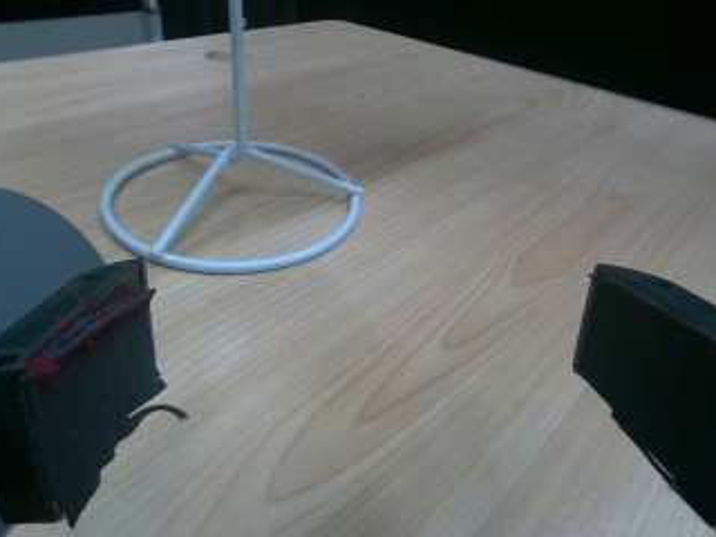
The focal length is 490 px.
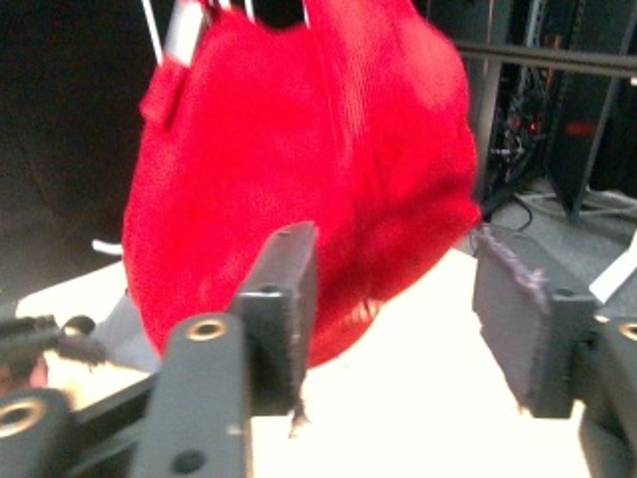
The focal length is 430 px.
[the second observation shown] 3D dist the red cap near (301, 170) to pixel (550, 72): 208.6 centimetres.
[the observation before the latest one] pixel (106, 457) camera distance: 7.2 centimetres.
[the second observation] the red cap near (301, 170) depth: 13.4 centimetres.
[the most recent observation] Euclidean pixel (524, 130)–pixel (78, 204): 175.6 centimetres.
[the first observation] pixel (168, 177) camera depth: 27.6 centimetres.
